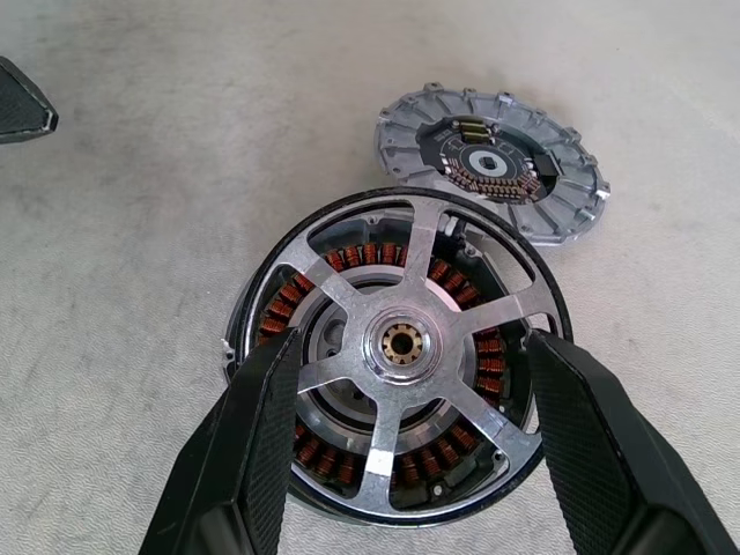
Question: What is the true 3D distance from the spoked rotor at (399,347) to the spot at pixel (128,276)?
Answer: 116 millimetres or so.

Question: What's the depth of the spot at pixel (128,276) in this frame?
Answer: About 174 millimetres from the camera.

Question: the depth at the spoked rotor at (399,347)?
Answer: Roughly 118 millimetres from the viewpoint.

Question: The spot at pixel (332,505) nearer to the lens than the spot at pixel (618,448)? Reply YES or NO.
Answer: NO.

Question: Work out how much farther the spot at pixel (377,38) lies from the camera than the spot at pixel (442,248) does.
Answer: 87 millimetres.

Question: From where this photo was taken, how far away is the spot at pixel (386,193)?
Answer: Roughly 135 millimetres.

